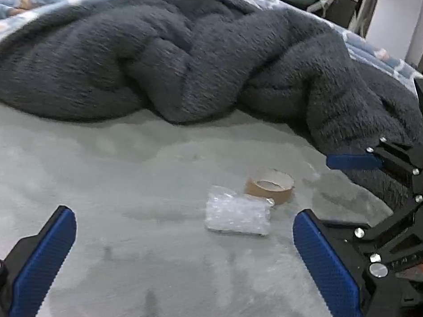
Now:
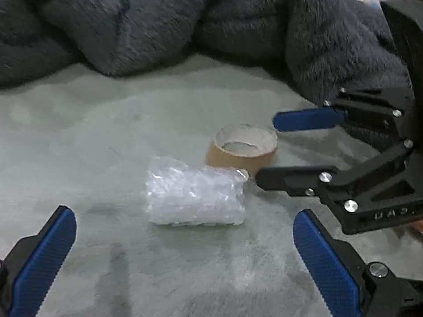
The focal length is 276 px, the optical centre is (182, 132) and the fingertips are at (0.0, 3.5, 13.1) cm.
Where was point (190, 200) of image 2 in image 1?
[237, 215]
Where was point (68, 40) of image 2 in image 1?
[140, 90]
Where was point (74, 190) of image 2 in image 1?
[153, 205]
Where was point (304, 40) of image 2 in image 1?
[321, 107]
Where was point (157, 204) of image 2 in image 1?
[216, 216]
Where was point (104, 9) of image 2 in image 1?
[175, 72]
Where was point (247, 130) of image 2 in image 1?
[274, 173]
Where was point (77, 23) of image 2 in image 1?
[153, 80]
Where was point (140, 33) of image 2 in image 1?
[200, 93]
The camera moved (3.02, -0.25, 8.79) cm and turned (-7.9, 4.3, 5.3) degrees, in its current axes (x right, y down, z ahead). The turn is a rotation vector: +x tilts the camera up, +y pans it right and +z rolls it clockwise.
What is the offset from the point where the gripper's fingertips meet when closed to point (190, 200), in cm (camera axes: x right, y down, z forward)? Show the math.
Same point in image 1: (237, 215)
Lens distortion: too large to triangulate
Depth by eye ≈ 15.1 cm
Right of the camera = (x − centre x) × depth / focal length = (190 − 182) × 15.1 / 276 = 0.4 cm
Down from the camera = (y − centre y) × depth / focal length = (200 − 132) × 15.1 / 276 = 3.7 cm
From the fingertips = (right, down, depth) − fingertips = (0.4, 3.7, 15.1) − (0.0, 3.5, 13.1) = (0.4, 0.2, 2.0) cm
Between the fingers? no
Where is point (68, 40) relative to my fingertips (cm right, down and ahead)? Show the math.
Same point in image 1: (140, 90)
Lens distortion: too large to triangulate
Depth by eye ≈ 25.4 cm
Right of the camera ≈ -11.6 cm
Down from the camera ≈ -9.4 cm
From the fingertips = (right, down, depth) − fingertips = (-11.6, -9.4, 25.4) − (0.0, 3.5, 13.1) = (-11.6, -12.9, 12.3) cm
Between the fingers? no
